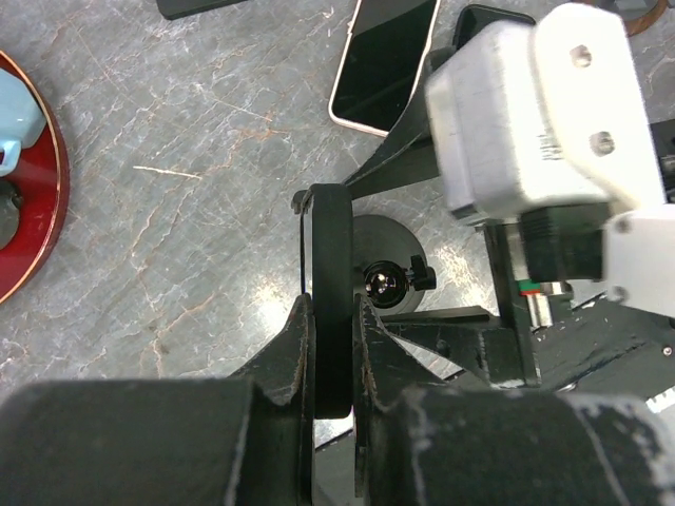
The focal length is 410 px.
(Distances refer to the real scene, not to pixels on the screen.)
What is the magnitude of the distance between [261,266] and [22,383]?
0.271 metres

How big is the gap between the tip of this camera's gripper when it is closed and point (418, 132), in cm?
8.4

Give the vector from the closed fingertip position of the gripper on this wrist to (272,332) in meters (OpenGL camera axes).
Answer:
(-0.068, -0.058, -0.260)

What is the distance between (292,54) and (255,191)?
0.456ft

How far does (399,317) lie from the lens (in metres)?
0.218

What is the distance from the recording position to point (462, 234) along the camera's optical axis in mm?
405

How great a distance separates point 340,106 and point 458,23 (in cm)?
14.1

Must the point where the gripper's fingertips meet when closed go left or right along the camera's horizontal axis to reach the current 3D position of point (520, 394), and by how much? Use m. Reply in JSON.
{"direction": "right", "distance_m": 0.016}

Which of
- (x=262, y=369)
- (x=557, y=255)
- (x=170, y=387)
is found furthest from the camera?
(x=557, y=255)

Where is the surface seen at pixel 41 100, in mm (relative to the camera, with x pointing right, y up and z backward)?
(-279, 143, -378)

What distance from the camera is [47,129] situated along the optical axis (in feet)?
1.298

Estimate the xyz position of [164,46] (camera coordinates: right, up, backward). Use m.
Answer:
(-0.177, 0.205, -0.403)

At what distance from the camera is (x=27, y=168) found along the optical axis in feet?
1.311

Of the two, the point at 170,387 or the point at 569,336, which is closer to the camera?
the point at 170,387

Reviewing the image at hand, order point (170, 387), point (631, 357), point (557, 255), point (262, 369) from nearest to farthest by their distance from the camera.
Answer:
point (170, 387) < point (262, 369) < point (557, 255) < point (631, 357)

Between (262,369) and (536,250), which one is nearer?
(262,369)

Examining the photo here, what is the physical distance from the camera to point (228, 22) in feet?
1.319

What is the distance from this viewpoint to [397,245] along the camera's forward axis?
0.392 metres

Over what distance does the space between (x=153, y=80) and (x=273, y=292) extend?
24.0cm

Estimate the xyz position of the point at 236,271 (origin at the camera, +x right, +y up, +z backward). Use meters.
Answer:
(-0.105, -0.017, -0.408)

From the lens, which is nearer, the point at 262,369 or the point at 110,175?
the point at 262,369

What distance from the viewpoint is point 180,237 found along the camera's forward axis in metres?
0.408

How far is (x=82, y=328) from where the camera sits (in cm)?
41.1

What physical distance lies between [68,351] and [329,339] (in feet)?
1.377

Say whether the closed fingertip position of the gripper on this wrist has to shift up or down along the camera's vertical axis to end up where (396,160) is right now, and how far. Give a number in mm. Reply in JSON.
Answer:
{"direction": "up", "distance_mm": 65}

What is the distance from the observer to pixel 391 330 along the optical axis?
210 millimetres

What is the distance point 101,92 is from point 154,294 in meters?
0.207
